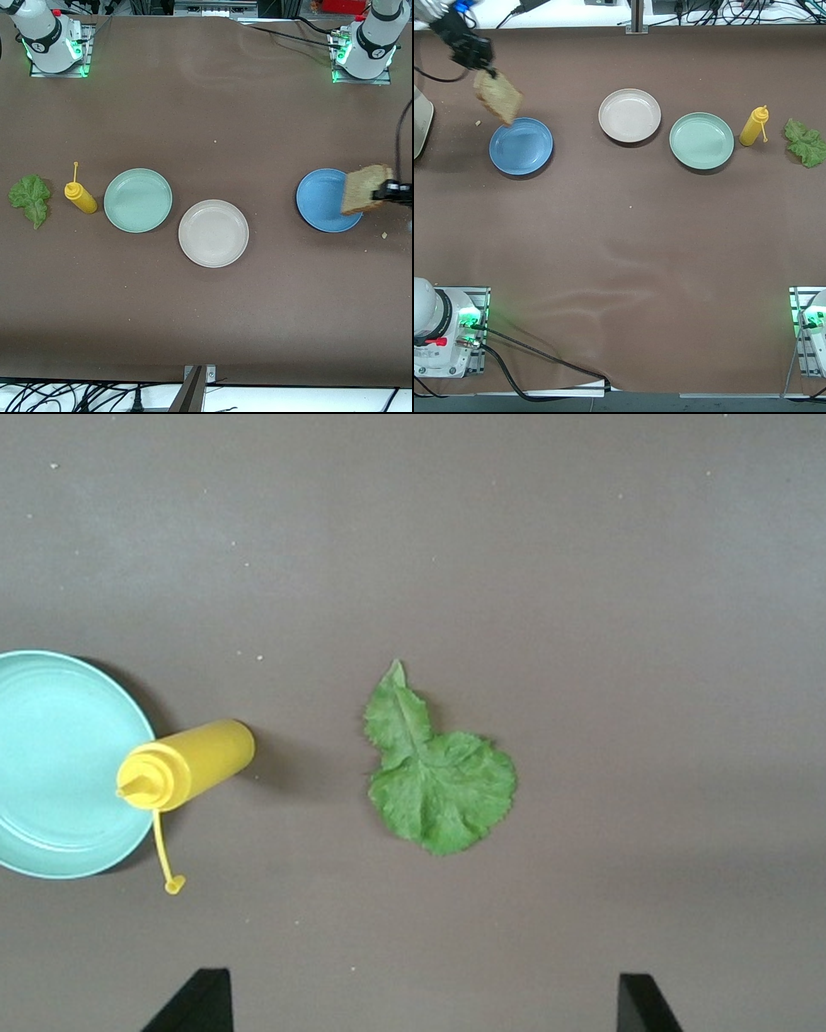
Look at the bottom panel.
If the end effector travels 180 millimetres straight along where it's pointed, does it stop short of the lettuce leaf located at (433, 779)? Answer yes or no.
yes

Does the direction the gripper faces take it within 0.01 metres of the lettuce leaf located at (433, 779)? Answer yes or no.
no

